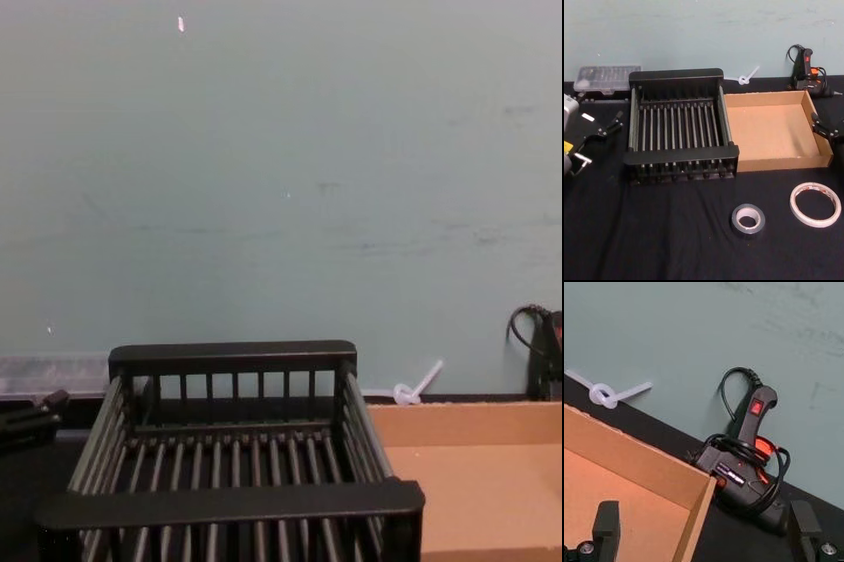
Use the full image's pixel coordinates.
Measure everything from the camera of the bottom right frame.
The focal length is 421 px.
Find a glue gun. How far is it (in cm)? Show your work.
Position in the image: (748, 463)
Edges: (740, 515), (743, 367)
Size in pixels = √((743 − 740)² + (515 − 367)²) = 148 px
Real size ≈ 13.5 cm
Distance = focal length × real size ÷ size in pixels = 421 × 13.5 ÷ 148 = 38.4 cm
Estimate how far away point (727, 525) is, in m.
0.352
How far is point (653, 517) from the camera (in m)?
0.331
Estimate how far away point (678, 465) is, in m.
0.339
